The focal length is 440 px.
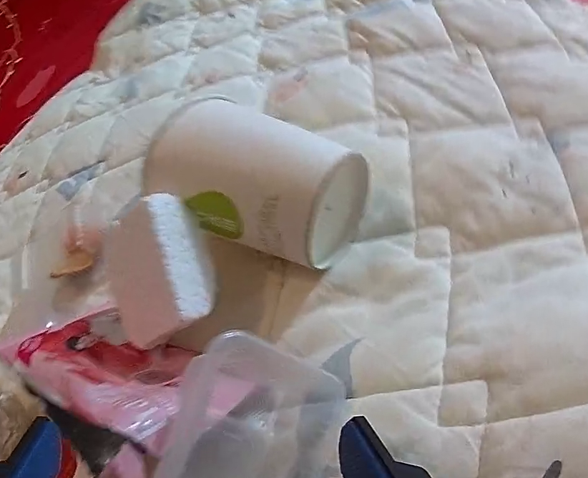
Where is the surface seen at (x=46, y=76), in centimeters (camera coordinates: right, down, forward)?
(-35.8, -26.5, 56.5)

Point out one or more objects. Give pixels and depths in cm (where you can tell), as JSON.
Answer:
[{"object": "pink wrapper", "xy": [111, 387], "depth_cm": 15.4}, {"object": "clear plastic container", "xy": [233, 466]}, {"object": "paper cup", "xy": [262, 187], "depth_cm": 17.1}]

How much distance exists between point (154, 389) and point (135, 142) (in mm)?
227

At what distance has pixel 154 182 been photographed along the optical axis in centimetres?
18.7

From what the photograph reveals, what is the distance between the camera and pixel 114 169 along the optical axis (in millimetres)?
319

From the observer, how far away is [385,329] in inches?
6.53

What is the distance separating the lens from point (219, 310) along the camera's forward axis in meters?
0.208

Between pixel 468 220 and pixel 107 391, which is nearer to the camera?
pixel 107 391

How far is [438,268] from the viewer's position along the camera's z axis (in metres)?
0.177

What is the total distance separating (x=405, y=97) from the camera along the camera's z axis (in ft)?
0.813

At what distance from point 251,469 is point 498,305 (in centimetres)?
11.2

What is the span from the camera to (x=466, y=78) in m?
0.241

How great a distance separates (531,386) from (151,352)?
16.1cm

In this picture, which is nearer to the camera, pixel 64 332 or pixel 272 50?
pixel 64 332

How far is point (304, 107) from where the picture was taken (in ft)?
0.894

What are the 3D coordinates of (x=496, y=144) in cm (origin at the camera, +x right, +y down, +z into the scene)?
(10.5, -5.0, 20.6)

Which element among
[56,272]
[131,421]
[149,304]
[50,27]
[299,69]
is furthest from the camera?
[50,27]

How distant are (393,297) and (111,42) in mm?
475
